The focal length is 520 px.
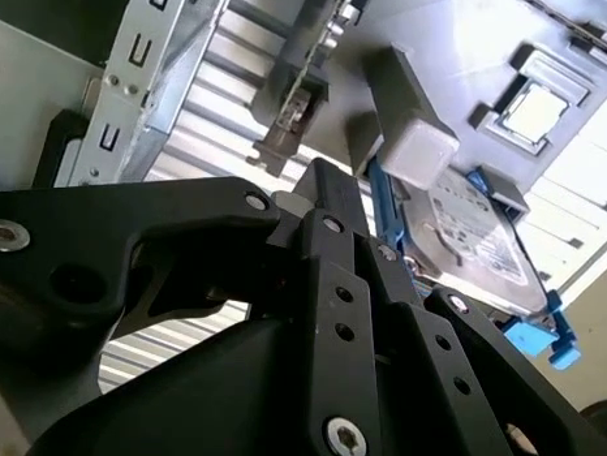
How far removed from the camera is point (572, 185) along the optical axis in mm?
399

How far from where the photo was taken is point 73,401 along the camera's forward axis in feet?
0.22

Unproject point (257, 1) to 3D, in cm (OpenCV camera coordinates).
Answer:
(-3.0, -14.7, 32.8)

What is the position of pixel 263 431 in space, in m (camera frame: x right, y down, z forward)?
(-0.005, 0.026, 0.068)

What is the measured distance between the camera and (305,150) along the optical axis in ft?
1.25

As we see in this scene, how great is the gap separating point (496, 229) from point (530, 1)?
14.4 centimetres

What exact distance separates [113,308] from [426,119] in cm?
18.5

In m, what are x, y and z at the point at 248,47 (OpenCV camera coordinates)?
(-0.037, -0.122, 0.344)

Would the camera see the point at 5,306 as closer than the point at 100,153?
Yes

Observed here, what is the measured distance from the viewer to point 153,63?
7.08 inches

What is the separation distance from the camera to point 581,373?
5.598 ft

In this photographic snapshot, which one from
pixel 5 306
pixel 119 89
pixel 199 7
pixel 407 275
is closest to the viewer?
pixel 5 306

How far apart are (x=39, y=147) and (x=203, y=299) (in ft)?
0.49

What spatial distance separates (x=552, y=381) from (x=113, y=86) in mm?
1874

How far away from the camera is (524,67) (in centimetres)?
32.9

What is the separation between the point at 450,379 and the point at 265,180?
327 mm

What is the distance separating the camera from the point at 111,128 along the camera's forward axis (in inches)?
7.66

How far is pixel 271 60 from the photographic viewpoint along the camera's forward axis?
0.35m

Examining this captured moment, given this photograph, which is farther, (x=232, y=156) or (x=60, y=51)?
(x=232, y=156)

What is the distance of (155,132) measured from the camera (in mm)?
362

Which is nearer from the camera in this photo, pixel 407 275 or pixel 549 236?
pixel 407 275

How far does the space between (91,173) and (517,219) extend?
0.940ft

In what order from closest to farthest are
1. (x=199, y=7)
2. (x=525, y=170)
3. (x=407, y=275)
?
(x=407, y=275)
(x=199, y=7)
(x=525, y=170)
